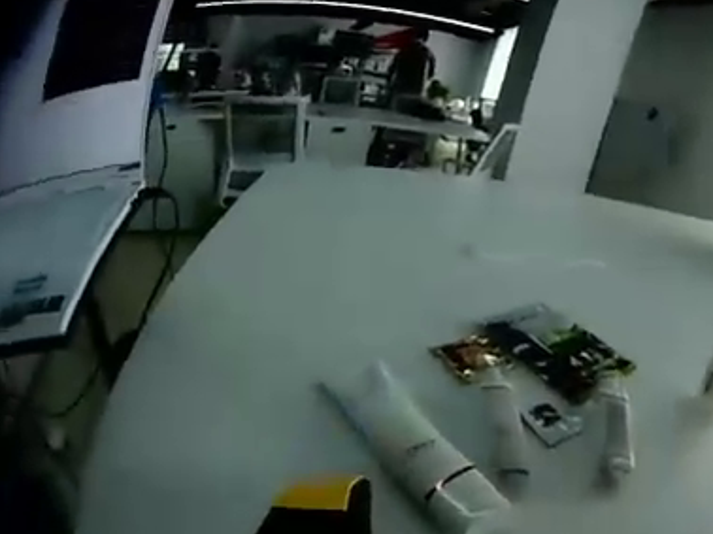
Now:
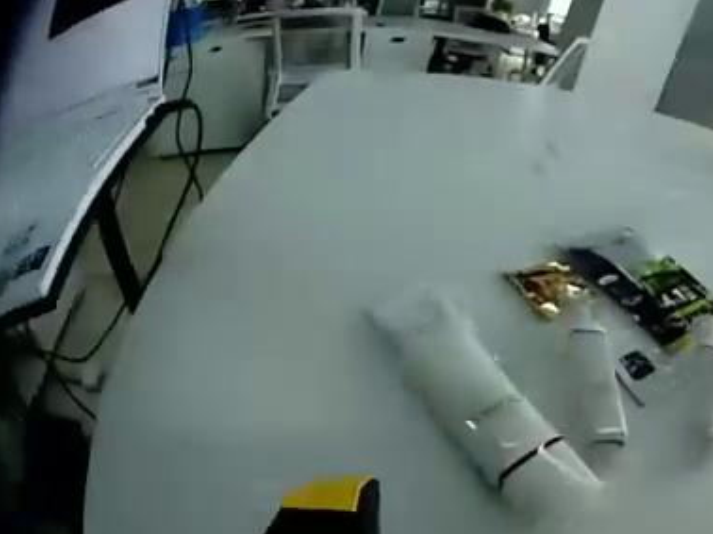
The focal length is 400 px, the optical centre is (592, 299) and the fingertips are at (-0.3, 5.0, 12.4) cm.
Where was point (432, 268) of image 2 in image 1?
[373, 344]
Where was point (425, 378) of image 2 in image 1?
[367, 429]
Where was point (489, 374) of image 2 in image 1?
[417, 423]
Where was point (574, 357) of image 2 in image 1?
[486, 410]
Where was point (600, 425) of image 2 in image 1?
[505, 458]
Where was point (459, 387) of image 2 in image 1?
[394, 434]
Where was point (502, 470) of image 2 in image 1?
[428, 494]
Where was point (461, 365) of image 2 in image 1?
[396, 417]
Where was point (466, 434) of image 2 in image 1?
[402, 471]
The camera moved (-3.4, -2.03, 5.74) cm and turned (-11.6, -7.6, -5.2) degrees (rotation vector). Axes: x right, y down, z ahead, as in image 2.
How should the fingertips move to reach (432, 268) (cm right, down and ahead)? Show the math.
Same point in image 1: (373, 344)
Lens distortion: too large to triangulate
Estimated depth ≈ 31.2 cm
Right of the camera ≈ -13.2 cm
Down from the camera ≈ -2.6 cm
From the fingertips = (right, down, depth) - fingertips = (-13.2, -2.6, 31.2) - (-0.3, 5.0, 12.4) = (-12.9, -7.6, 18.8) cm
Between the fingers? no
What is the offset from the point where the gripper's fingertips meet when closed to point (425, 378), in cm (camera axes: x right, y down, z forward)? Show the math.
Same point in image 1: (367, 429)
Lens distortion: too large to triangulate
Estimated depth ≈ 22.1 cm
Right of the camera ≈ -10.0 cm
Down from the camera ≈ 4.7 cm
From the fingertips = (right, down, depth) - fingertips = (-10.0, 4.7, 22.1) - (-0.3, 5.0, 12.4) = (-9.7, -0.3, 9.7) cm
Between the fingers? no
